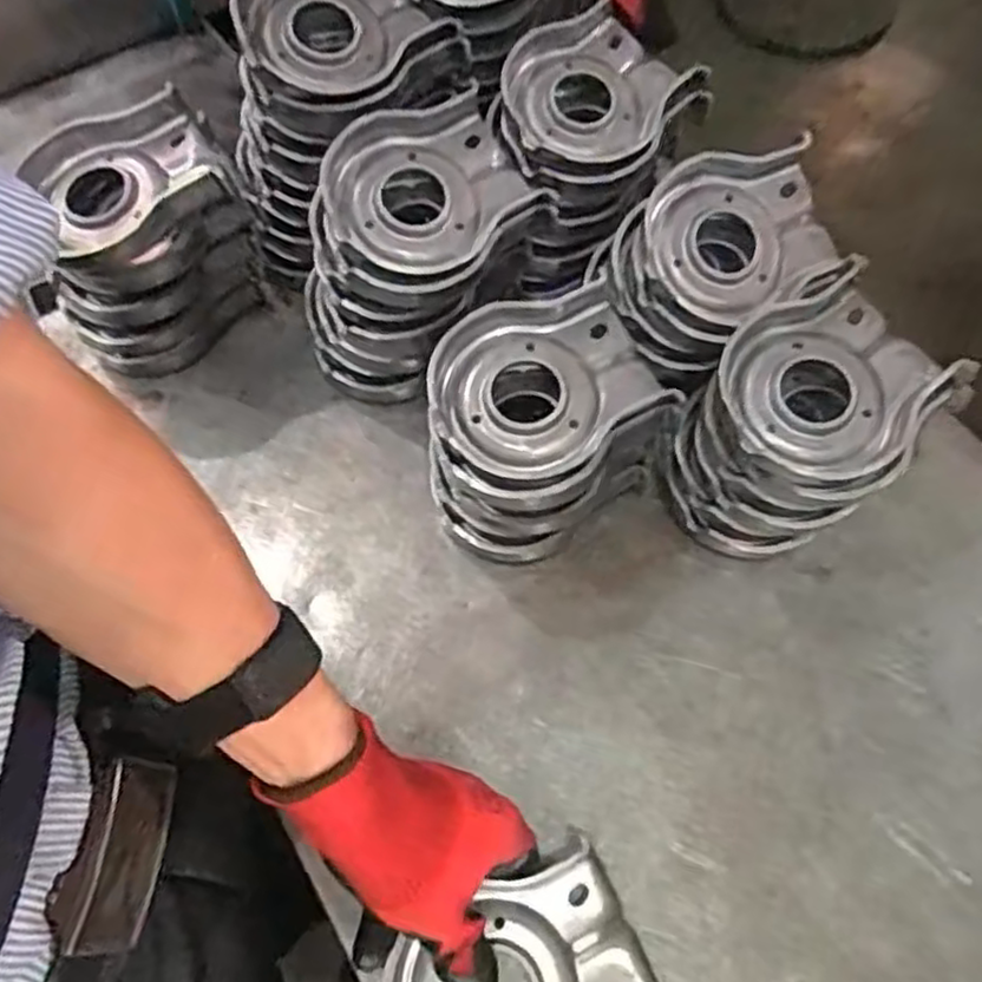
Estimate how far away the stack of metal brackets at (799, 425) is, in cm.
49.1
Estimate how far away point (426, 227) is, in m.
0.482
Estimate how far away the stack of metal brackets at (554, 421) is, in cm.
49.1
